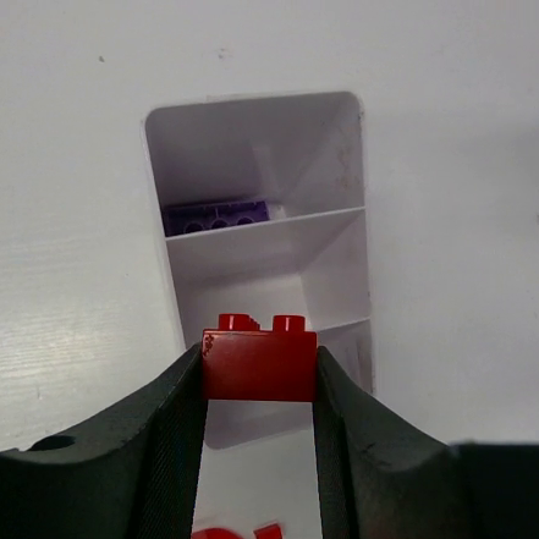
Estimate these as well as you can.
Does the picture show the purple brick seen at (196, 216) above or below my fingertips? above
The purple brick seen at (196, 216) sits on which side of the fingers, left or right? left
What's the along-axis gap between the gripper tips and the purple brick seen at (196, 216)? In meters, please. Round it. 0.14 meters
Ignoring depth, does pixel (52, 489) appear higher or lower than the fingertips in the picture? lower
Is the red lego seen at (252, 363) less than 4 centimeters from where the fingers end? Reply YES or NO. YES
